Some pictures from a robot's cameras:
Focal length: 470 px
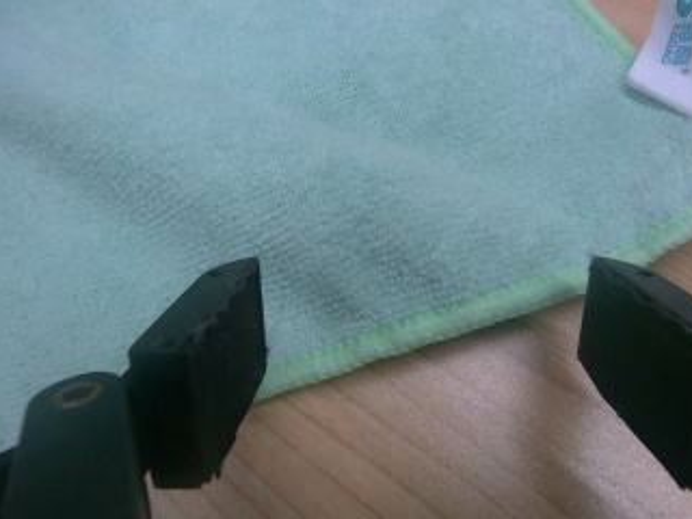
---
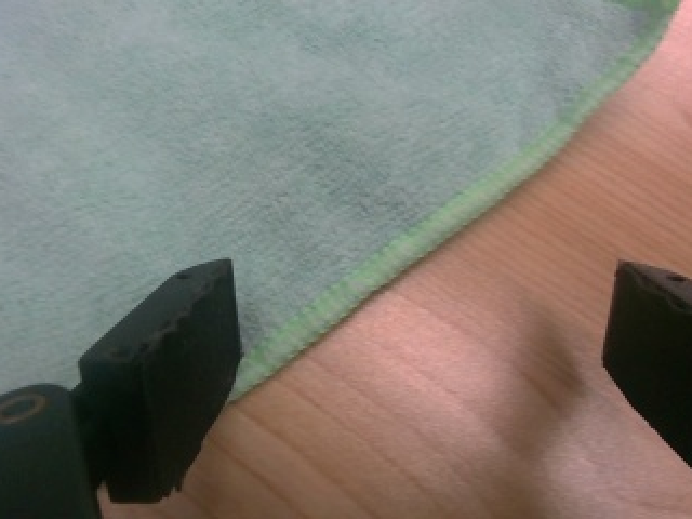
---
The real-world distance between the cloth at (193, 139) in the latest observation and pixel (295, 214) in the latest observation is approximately 32 millimetres.
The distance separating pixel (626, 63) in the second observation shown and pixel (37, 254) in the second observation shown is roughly 157 millimetres.
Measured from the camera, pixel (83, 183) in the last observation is 108 millimetres away.
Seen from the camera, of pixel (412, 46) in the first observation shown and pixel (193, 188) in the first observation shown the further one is pixel (412, 46) in the first observation shown.
